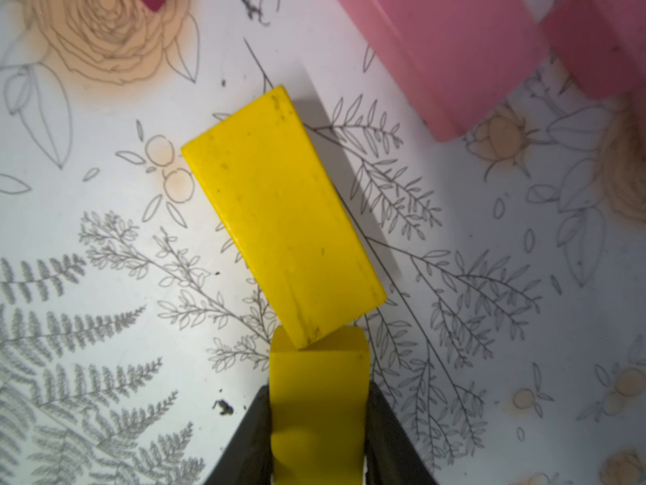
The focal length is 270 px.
How far does the camera sit from pixel (374, 33)? Reply in plain English.
Estimated at 7.5 cm.

depth from camera for the small yellow block near (318, 391)
Reply in plain English.
7.8 cm.

From where this photo was taken, how far away is pixel (169, 281)? Reply in plain English.
I'd say 8.8 cm.

distance from camera to pixel (60, 379)? Reply in plain English.
Approximately 9.1 cm.

What's the z-distance of pixel (516, 200) from the camera? Reply in plain English.
Roughly 9.2 cm from the viewpoint.

Checking: how far is pixel (332, 157) from my camera right now? Reply in plain English.
8.5 cm or so.

